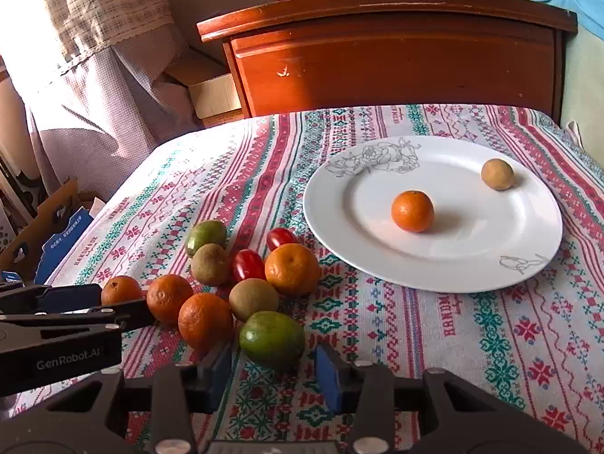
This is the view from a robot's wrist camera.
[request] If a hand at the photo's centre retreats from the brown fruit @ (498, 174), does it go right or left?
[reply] Left.
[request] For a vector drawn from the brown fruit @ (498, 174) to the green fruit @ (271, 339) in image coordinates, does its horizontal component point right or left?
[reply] Left.
